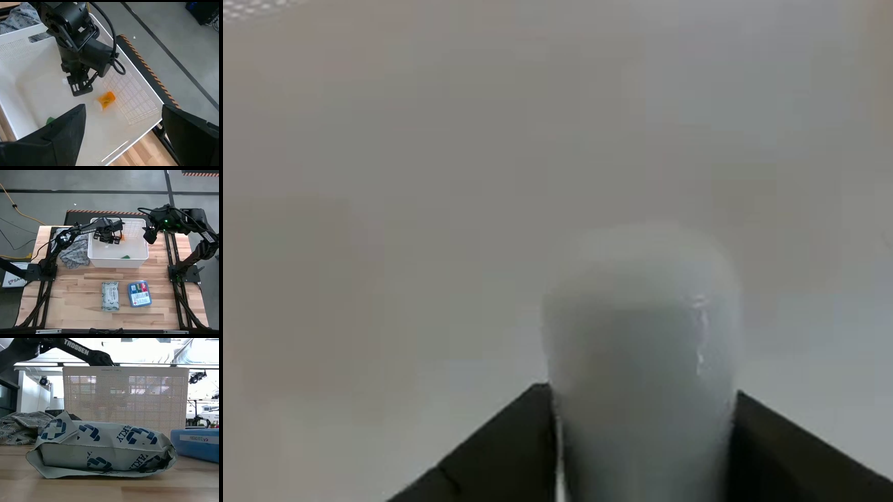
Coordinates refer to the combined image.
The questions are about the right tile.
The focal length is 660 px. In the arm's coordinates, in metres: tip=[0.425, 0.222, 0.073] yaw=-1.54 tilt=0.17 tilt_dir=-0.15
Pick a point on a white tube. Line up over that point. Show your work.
White tube: pixel (640, 384)
Where the gripper would land: (646, 422)
Offset right in the picture ~ -0.003 m
Offset up in the picture ~ 0.012 m
Picture right, in the arm's axes = (cos(yaw), sin(yaw)) = (cos(-1.54), sin(-1.54)) = (0.031, -1.000)
Picture up, in the arm's axes = (-sin(yaw), cos(yaw)) = (1.000, 0.031)
Move = offset right * picture right + offset up * picture up = -0.003 * (0.031, -1.000) + 0.012 * (1.000, 0.031) = (0.012, 0.003) m
Goal = tip + move = (0.425, 0.222) + (0.012, 0.003) = (0.437, 0.225) m
Distance to move = sqrt(0.012**2 + 0.003**2) = 0.012 m
Lined up to begin with (within 0.02 m)? 0.012 < 0.02, so yes
